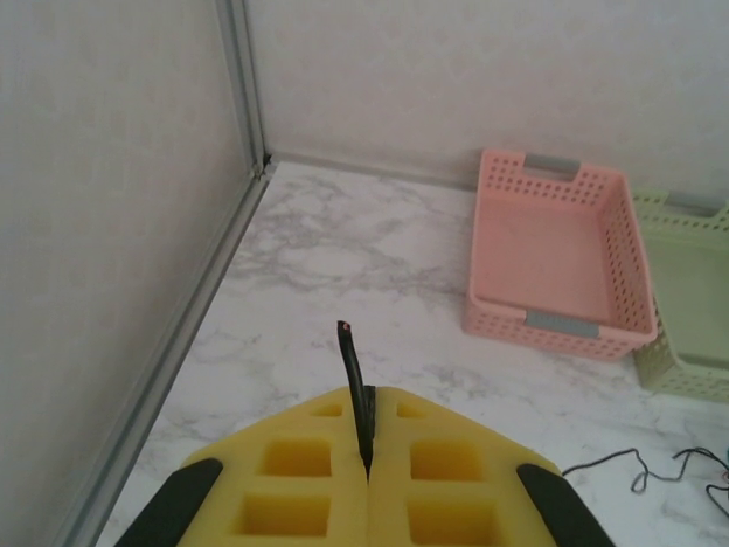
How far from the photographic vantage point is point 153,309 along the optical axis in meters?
0.572

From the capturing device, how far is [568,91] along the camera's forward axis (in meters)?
0.618

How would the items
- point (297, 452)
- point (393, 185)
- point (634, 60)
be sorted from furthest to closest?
point (393, 185)
point (634, 60)
point (297, 452)

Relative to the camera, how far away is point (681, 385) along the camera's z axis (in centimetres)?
51.3

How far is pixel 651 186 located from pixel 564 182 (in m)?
0.152

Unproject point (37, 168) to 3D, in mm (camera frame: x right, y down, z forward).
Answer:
(-259, -83, 358)

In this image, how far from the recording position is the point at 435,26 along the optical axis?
58.8 cm

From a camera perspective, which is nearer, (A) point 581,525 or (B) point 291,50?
(A) point 581,525

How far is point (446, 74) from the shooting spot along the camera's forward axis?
634 millimetres

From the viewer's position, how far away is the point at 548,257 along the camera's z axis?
2.159 feet

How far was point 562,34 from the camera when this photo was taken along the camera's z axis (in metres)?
0.562

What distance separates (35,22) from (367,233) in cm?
44.4

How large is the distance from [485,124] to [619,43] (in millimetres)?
194

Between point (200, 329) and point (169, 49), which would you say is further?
point (200, 329)

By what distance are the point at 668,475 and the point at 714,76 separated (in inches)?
19.06

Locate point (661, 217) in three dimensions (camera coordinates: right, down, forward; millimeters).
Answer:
(441, -82, 668)

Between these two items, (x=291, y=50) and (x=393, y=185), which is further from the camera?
(x=393, y=185)

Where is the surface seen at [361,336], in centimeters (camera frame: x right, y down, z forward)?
(-0.4, 7.8, 57.4)

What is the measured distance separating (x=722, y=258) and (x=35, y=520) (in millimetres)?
917

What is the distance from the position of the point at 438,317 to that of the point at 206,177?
0.385 m

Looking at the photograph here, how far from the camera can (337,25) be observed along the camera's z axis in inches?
24.19

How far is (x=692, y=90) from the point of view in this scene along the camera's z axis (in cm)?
58.4

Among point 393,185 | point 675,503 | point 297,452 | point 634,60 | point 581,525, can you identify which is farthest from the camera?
point 393,185
